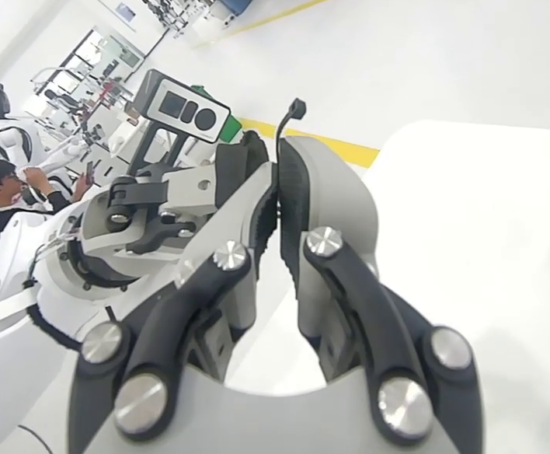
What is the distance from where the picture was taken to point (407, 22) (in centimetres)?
183.9

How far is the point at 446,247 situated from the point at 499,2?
1.713 meters

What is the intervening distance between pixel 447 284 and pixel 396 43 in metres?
1.912

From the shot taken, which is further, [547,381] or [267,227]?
[547,381]

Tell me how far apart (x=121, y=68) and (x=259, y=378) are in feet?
21.100

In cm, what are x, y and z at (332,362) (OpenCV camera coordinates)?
(1.4, 3.1, 9.1)

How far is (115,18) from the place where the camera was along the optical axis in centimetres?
535.7

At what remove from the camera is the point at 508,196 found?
361 millimetres

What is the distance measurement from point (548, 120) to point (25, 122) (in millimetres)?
2865

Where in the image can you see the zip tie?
[292, 115]

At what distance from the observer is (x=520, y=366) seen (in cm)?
30.3

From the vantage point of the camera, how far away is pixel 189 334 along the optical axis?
0.250 ft

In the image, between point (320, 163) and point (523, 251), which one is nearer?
point (320, 163)

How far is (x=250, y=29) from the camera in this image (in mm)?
4023

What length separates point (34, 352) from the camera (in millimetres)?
285

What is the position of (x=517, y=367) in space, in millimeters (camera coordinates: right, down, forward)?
(194, 107, 304)

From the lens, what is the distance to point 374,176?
50.9cm

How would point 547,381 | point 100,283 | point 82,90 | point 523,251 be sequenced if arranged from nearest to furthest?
point 100,283 < point 547,381 < point 523,251 < point 82,90
